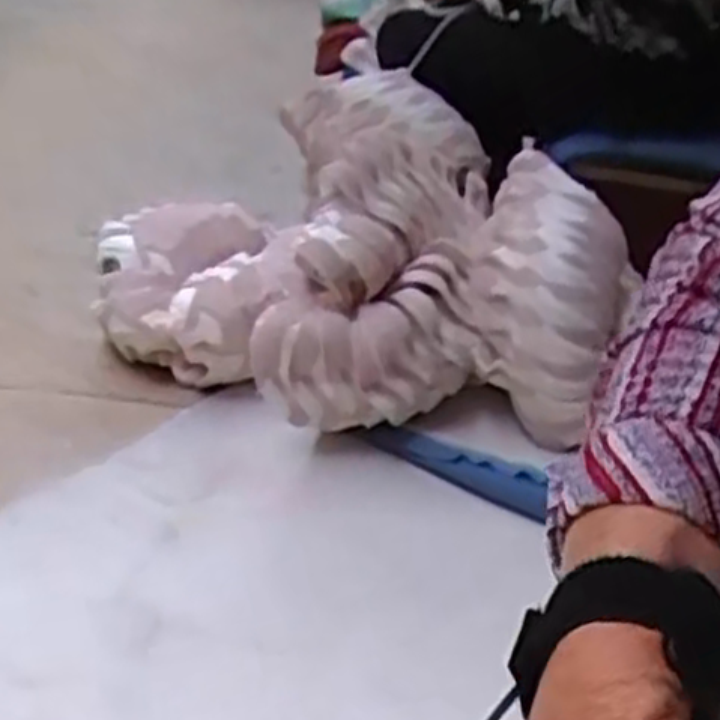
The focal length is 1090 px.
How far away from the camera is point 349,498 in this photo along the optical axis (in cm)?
121.6

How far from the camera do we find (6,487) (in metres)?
1.208

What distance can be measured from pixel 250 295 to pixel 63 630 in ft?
1.885

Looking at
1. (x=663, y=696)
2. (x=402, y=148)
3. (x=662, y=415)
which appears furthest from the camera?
(x=402, y=148)

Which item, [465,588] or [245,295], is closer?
[465,588]

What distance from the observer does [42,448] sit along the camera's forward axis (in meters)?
1.261

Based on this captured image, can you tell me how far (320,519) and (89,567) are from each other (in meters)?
0.254

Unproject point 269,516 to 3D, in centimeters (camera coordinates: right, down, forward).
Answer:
(-9.6, 16.7, 116.1)

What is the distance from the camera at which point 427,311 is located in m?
1.311

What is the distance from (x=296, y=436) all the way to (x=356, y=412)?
97 millimetres

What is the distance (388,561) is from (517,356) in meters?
0.342

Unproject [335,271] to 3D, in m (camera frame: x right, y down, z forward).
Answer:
(-0.027, -0.101, 1.267)

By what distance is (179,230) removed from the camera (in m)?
1.563

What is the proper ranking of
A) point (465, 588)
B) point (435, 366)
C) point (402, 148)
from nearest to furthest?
1. point (465, 588)
2. point (435, 366)
3. point (402, 148)

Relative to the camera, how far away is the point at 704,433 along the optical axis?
31.6cm

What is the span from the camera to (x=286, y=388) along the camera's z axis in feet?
4.209

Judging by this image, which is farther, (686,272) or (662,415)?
(686,272)

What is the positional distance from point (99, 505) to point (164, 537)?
0.294 ft

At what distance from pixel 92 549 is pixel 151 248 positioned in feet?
1.756

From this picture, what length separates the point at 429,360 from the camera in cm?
128.8

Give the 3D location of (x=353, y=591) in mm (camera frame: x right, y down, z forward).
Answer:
(-6, 224, 1049)

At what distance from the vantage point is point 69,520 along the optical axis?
1.100 m
